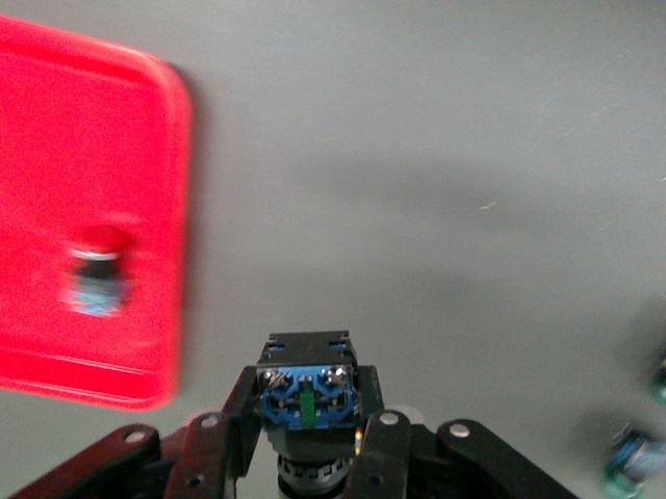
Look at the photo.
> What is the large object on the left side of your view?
It's a red tray with rounded corners and a raised rim.
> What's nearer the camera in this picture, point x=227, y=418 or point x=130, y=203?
point x=227, y=418
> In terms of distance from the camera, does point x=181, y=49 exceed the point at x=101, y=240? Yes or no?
no
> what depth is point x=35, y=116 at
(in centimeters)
31.4 cm
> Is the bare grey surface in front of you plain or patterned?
Plain, with faint marks
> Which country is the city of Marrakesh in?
Morocco
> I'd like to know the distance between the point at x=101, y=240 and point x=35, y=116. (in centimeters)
10.6 cm
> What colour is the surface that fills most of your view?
Grey
